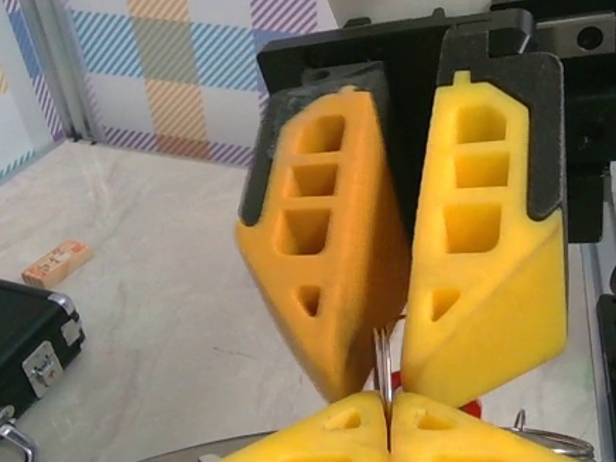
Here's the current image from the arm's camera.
### Is the metal handle at pixel 7,433 beyond where the jaws end up after a 370 mm advance along their pointing direction? True or false?
False

### Is the black case at pixel 12,335 beyond where the jaws end up after a 110 mm advance along their pointing direction? True or false?
True

### left or right of the gripper, the metal handle at pixel 7,433? Tell me briefly.
My answer: left.

### left or right of the gripper, the black case at pixel 12,335? Answer in a sentence.
Pretty sure it's left.

### Tell me whether the hand should shift up or down, as the wrist camera sees it, to point at the metal handle at pixel 7,433. Tell me briefly.
Should be down.

